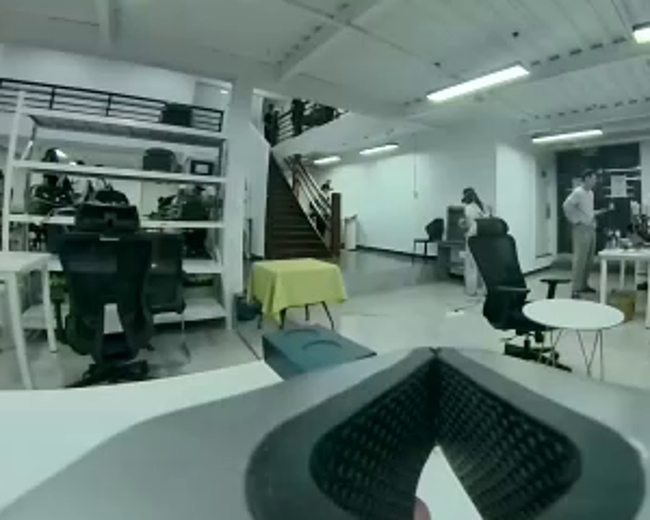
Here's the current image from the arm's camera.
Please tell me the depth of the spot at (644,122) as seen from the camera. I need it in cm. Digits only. 330.3
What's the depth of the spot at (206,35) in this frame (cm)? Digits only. 298.9
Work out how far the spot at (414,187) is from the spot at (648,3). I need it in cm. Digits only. 475.6
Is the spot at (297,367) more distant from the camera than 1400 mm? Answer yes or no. no
